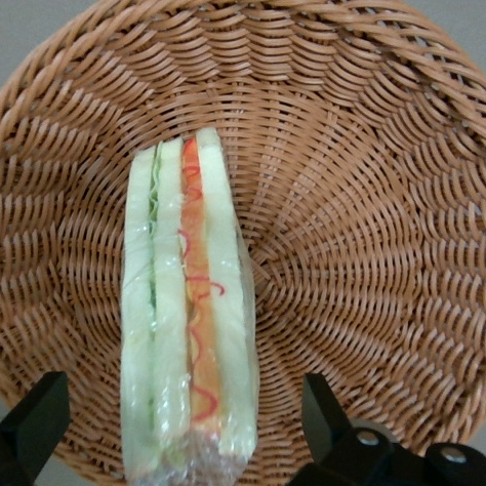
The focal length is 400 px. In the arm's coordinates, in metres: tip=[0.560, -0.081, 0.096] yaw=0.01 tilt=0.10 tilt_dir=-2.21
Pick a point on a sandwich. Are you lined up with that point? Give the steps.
Sandwich: at (187, 329)
Going straight down, the gripper lands at: (188, 378)
Error right in the picture ≈ 0.001 m
Error up in the picture ≈ 0.025 m
Picture right, in the arm's axes = (cos(yaw), sin(yaw)) = (cos(0.01), sin(0.01)) = (1.000, 0.010)
Picture up, in the arm's axes = (-sin(yaw), cos(yaw)) = (-0.010, 1.000)
Move = error right * picture right + error up * picture up = 0.001 * (1.000, 0.010) + 0.025 * (-0.010, 1.000) = (0.001, 0.025) m
Target = tip + move = (0.560, -0.081) + (0.001, 0.025) = (0.561, -0.056) m
Distance to move = sqrt(0.001^2 + 0.025^2) = 0.025 m
Lined up (within 0.02 m)? 0.025 >= 0.02, so no
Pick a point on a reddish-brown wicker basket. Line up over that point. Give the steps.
Reddish-brown wicker basket: at (380, 204)
Going straight down, the gripper lands at: (188, 378)
Error right in the picture ≈ 0.101 m
Error up in the picture ≈ 0.061 m
Picture right, in the arm's axes = (cos(yaw), sin(yaw)) = (cos(0.01), sin(0.01)) = (1.000, 0.010)
Picture up, in the arm's axes = (-sin(yaw), cos(yaw)) = (-0.010, 1.000)
Move = error right * picture right + error up * picture up = 0.101 * (1.000, 0.010) + 0.061 * (-0.010, 1.000) = (0.100, 0.062) m
Target = tip + move = (0.560, -0.081) + (0.100, 0.062) = (0.660, -0.019) m
Distance to move = sqrt(0.100^2 + 0.062^2) = 0.118 m
Lined up before moving (within 0.02 m)? 0.118 >= 0.02, so no
